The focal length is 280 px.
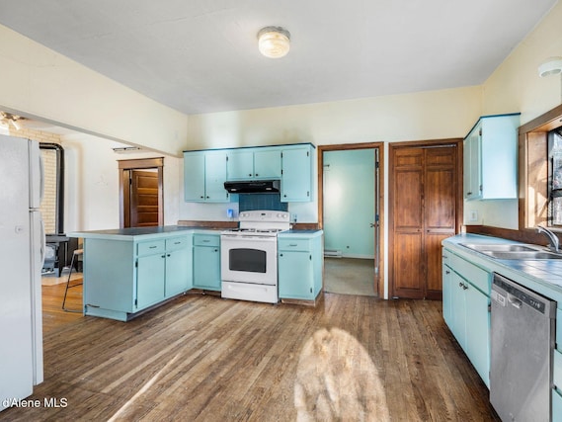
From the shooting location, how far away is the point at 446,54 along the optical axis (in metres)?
2.74

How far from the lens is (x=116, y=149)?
4.99m

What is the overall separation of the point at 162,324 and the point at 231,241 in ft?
3.99

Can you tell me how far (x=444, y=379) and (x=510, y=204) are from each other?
1.75m

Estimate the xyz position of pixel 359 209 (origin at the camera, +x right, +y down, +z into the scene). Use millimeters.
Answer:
(1776, -44, 6442)

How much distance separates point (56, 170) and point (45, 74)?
11.0ft

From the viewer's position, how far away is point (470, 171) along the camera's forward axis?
9.86ft

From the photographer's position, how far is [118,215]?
5.17 m

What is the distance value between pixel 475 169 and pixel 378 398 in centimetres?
229

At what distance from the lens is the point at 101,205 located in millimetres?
5291

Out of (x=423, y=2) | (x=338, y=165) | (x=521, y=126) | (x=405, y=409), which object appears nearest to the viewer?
(x=405, y=409)

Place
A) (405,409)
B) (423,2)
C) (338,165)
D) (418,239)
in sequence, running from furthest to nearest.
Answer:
(338,165), (418,239), (423,2), (405,409)

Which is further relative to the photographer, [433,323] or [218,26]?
[433,323]

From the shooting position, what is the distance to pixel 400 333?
107 inches

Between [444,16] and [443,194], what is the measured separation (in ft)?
6.82

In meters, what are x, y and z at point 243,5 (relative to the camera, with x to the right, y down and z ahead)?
(-0.27, -1.50, 2.07)

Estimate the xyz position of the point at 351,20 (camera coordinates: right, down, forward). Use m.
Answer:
(0.55, -1.50, 2.23)

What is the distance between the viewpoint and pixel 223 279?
3732 millimetres

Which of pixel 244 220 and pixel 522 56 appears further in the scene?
pixel 244 220

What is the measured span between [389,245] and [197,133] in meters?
3.41

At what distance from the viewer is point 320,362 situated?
2.22 m

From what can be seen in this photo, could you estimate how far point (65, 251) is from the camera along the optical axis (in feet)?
16.2

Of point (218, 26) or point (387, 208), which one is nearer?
point (218, 26)
